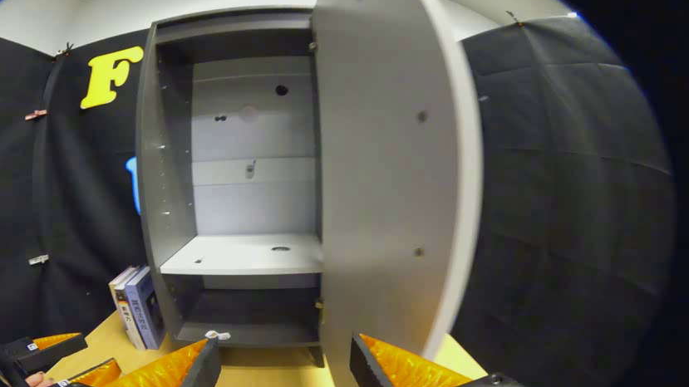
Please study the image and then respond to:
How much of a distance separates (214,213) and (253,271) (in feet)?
0.96

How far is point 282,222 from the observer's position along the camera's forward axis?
686 millimetres

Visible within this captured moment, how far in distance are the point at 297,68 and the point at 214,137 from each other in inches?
13.23

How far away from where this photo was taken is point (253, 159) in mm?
664

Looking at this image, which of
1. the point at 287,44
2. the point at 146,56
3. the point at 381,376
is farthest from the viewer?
the point at 287,44

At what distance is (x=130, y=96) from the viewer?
0.68 m

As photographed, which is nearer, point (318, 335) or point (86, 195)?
point (318, 335)

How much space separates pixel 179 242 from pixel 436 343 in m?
0.56

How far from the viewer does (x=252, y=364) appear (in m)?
0.49

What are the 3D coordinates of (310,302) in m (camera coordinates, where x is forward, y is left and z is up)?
(0.634, 0.079, -0.321)

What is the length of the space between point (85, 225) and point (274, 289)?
74.1 cm

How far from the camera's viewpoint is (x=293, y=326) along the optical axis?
1.708 feet

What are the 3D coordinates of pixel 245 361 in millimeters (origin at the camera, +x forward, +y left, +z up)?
(497, 221, -470)

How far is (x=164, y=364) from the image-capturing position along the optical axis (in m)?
0.08

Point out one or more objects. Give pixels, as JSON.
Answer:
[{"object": "open cabinet door", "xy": [391, 166]}]

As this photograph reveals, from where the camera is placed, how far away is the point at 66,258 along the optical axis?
518 millimetres

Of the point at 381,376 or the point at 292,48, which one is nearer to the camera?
the point at 381,376

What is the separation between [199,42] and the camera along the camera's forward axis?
1.515 ft
